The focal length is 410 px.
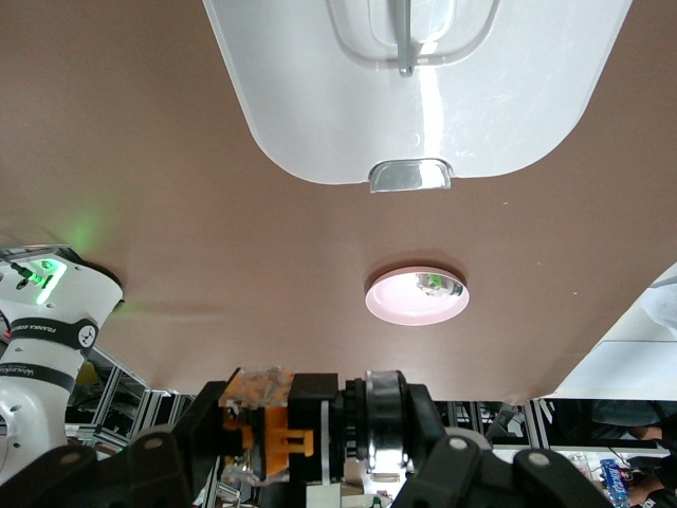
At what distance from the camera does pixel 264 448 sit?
13.4 centimetres

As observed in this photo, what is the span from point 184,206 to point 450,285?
17.33 inches

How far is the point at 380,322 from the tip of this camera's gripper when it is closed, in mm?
693

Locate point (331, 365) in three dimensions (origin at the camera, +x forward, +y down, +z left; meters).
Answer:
(1.056, 0.276, 0.026)

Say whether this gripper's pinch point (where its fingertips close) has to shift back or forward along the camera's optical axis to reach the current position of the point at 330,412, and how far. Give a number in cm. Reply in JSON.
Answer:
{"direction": "back", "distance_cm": 2.9}

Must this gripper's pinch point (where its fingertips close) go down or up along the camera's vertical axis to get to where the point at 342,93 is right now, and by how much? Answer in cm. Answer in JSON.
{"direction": "up", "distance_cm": 17.0}

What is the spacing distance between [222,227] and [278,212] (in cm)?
9.8

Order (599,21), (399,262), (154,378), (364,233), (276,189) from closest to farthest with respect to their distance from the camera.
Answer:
(599,21) < (276,189) < (364,233) < (399,262) < (154,378)

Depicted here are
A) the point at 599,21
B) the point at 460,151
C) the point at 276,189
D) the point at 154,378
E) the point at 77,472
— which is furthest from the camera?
the point at 154,378

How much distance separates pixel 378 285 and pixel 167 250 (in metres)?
0.359

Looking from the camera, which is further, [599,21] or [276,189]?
[276,189]

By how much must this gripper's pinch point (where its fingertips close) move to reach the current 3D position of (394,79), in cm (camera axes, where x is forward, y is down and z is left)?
(9.6, -17.6, -4.3)

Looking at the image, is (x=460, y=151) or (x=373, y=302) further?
(x=373, y=302)

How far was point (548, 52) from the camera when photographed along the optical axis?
0.243 meters

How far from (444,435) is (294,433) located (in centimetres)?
4.8

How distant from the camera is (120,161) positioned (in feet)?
1.724

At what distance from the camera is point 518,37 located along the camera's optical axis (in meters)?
0.237

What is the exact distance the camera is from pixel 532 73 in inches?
10.01

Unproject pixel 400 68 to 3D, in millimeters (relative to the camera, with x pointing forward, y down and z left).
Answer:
(231, -107, -33)

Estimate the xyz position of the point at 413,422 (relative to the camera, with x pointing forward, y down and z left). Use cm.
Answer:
(13.4, 5.4, -2.3)

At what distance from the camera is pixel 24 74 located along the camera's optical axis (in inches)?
17.10

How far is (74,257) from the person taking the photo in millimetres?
709

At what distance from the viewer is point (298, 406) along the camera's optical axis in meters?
0.135

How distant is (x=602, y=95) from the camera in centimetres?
42.5

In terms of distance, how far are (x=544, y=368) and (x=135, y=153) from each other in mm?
1000

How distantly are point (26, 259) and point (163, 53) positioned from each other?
0.520 metres

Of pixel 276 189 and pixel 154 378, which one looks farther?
pixel 154 378
